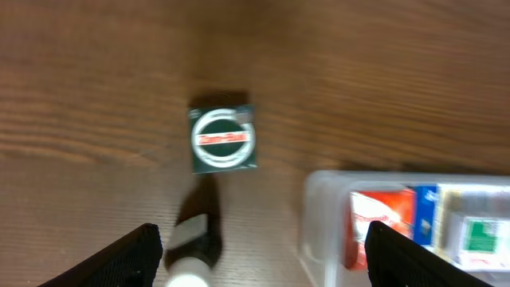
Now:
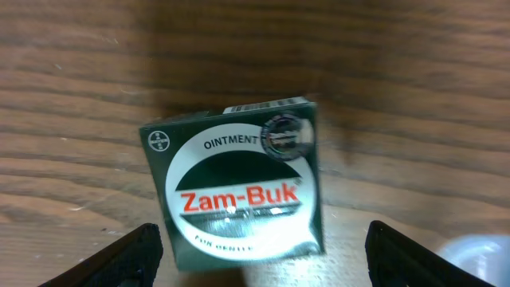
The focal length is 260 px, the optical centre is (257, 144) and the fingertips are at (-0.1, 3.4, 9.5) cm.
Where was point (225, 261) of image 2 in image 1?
[215, 167]
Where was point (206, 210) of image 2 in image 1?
[209, 143]
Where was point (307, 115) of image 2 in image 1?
[251, 108]
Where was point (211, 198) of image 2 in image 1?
[211, 137]
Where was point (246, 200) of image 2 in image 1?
[225, 139]
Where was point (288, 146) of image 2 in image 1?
[243, 118]
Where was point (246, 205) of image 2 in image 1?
[225, 141]
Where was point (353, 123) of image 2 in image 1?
[267, 119]
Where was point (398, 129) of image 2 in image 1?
[285, 122]
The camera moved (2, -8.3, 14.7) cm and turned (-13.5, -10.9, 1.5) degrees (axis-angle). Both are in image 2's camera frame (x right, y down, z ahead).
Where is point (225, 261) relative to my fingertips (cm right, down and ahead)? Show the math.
In image 1: (215, 167)
Lens distortion: small
Without the rotation = (215, 167) rotated by (13.5, 10.9, -1.5) degrees = (265, 106)
Disparity in y = 106 - 261 = -155 px
Pixels from centre = 106 - 144 = -38 px
Depth = (focal length × move down - pixels from centre × move ahead) / disparity = (260 × (-8.3) - (-38) × 14.7) / (-155) = (-2158 - (-558.6)) / (-155) = -1599.4 / (-155) = 10.3 cm
Right of the camera = (x - centre x) × depth / focal length = (225 - 257) × 10.3 / 260 = -1.3 cm
Down from the camera = (y - centre y) × depth / focal length = (261 - 144) × 10.3 / 260 = 4.6 cm
Offset = (right, down, depth) - fingertips = (-1.3, 4.6, 10.3) - (-0.1, 3.4, 9.5) = (-1.2, 1.2, 0.8) cm
Would the fingertips close on that exact spot? maybe
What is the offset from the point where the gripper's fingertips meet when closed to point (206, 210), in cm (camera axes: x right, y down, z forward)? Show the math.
In image 1: (209, 143)
Lens distortion: small
Without the rotation = (209, 143) rotated by (13.5, 10.9, -1.5) degrees = (258, 82)
Disparity in y = 82 - 210 = -128 px
Pixels from centre = 82 - 144 = -62 px
Depth = (focal length × move down - pixels from centre × move ahead) / disparity = (260 × (-8.3) - (-62) × 14.7) / (-128) = (-2158 - (-911.4)) / (-128) = -1246.6 / (-128) = 9.7 cm
Right of the camera = (x - centre x) × depth / focal length = (206 - 257) × 9.7 / 260 = -1.9 cm
Down from the camera = (y - centre y) × depth / focal length = (210 - 144) × 9.7 / 260 = 2.5 cm
Offset = (right, down, depth) - fingertips = (-1.9, 2.5, 9.7) - (-0.1, 3.4, 9.5) = (-1.8, -0.9, 0.2) cm
Would the fingertips close on that exact spot? maybe
